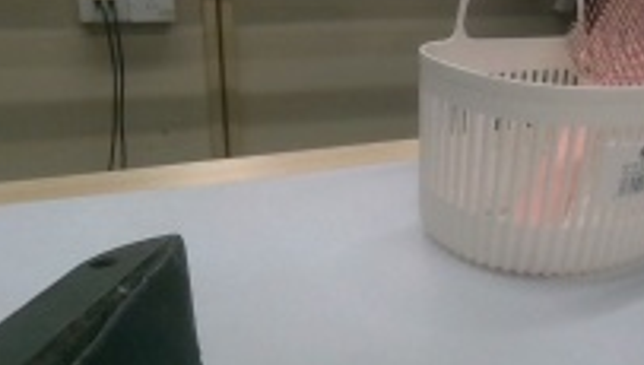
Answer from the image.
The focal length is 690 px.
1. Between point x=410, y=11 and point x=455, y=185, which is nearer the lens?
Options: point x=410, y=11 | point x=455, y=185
point x=455, y=185
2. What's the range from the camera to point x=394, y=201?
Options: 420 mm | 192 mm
420 mm
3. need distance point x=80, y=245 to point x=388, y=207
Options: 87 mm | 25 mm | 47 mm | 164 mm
164 mm
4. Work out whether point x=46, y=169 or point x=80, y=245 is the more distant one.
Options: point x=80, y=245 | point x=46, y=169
point x=46, y=169
